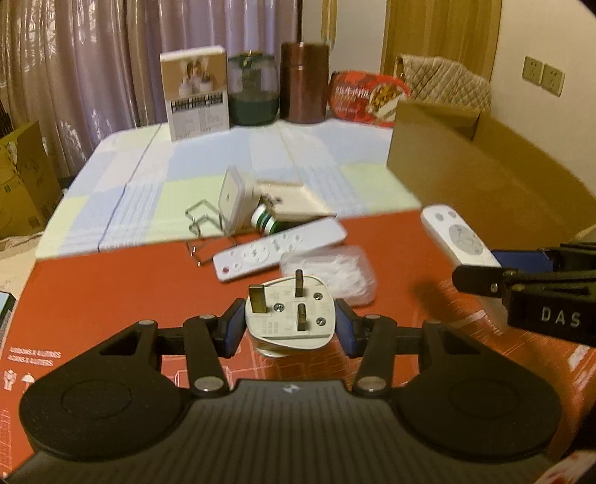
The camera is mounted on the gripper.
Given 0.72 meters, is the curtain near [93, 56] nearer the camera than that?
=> No.
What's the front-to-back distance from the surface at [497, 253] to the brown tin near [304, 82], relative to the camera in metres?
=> 0.368
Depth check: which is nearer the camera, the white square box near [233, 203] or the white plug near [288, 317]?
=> white plug
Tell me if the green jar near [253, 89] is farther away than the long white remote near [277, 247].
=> Yes.
